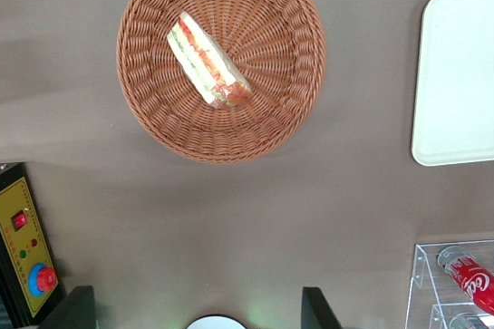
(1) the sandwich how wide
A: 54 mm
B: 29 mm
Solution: A
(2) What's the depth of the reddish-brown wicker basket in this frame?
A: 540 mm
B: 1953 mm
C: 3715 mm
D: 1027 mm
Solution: A
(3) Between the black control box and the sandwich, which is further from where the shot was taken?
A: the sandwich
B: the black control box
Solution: B
